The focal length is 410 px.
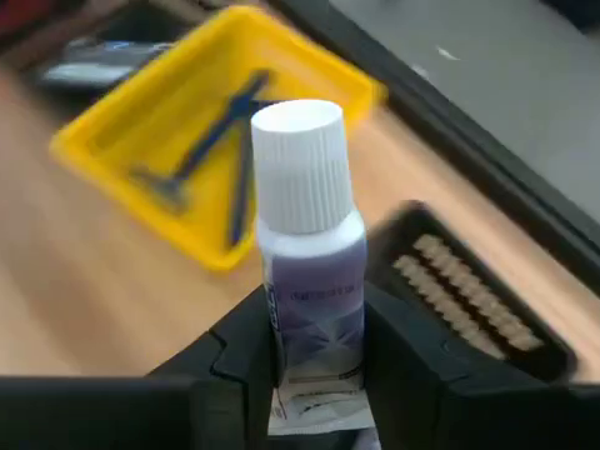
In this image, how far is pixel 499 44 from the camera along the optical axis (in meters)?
1.779

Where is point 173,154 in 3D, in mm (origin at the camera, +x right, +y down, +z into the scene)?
(-83, -46, 263)

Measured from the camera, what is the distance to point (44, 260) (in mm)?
226

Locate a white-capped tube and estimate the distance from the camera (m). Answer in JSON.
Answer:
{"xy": [308, 250], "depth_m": 0.068}

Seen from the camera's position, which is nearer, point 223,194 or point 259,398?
point 259,398

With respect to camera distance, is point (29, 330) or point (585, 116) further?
point (585, 116)

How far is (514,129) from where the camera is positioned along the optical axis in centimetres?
156.3

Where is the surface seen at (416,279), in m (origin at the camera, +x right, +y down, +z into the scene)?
(0.068, 0.032, 0.239)

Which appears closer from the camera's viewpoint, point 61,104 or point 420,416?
point 420,416

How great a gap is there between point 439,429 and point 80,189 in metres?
0.250

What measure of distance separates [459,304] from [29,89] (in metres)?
0.307

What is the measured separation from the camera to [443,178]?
29.5 cm

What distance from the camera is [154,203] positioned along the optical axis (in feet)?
0.810

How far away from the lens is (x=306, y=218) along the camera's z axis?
0.218 feet

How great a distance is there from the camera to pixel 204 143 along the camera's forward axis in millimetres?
261

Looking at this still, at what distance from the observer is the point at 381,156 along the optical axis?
295mm

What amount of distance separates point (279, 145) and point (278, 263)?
2.0cm

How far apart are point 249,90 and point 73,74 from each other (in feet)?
0.393
